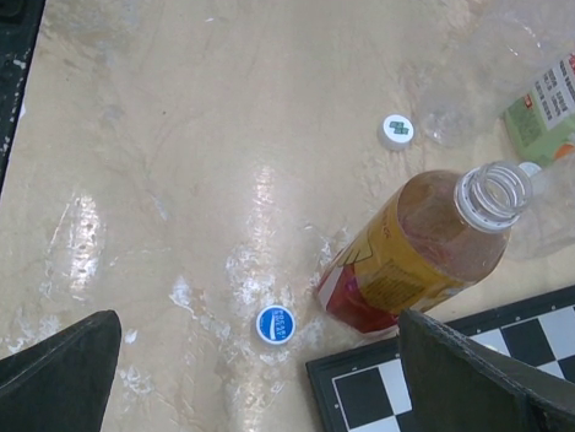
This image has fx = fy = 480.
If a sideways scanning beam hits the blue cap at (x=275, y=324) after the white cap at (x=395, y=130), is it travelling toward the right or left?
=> Left
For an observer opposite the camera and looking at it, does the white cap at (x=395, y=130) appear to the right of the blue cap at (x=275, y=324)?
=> No
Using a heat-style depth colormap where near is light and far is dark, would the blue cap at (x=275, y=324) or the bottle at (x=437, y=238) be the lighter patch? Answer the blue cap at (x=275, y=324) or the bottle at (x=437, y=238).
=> The bottle
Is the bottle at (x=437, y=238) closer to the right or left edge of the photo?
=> Right
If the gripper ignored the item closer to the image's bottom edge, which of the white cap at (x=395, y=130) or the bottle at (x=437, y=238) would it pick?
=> The white cap
